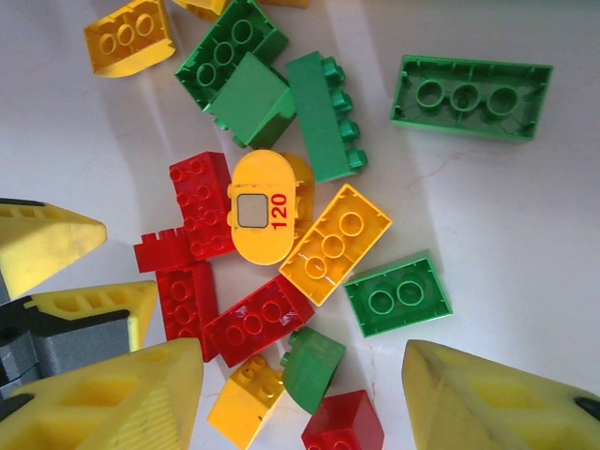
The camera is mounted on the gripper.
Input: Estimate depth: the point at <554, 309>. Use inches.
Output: about 7.3 in
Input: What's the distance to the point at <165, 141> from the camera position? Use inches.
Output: about 10.1 in
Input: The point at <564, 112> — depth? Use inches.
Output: about 6.8 in
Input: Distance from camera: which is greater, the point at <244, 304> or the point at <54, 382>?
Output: the point at <244, 304>
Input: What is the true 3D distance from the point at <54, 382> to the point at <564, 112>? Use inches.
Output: about 8.6 in
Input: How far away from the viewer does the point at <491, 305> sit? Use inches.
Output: about 7.7 in
